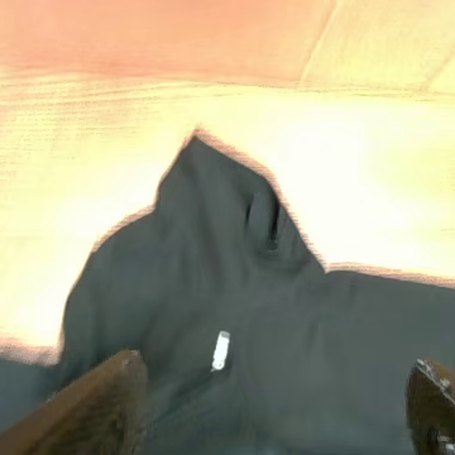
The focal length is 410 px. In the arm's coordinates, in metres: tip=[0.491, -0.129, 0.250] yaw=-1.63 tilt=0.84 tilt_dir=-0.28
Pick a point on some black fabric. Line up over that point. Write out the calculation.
Black fabric: at (209, 269)
Where the gripper would land: (203, 378)
Error right in the image ≈ -0.001 m
Error up in the image ≈ 0.089 m
Image right, in the arm's axes = (cos(yaw), sin(yaw)) = (cos(-1.63), sin(-1.63)) = (-0.059, -0.998)
Image up, in the arm's axes = (-sin(yaw), cos(yaw)) = (0.998, -0.059)
Move = error right * image right + error up * image up = -0.001 * (-0.059, -0.998) + 0.089 * (0.998, -0.059) = (0.089, -0.004) m
Target = tip + move = (0.491, -0.129) + (0.089, -0.004) = (0.580, -0.133) m
Distance to move = sqrt(0.089^2 + (-0.004)^2) = 0.089 m
Lined up already (within 0.02 m)? 0.089 >= 0.02, so no
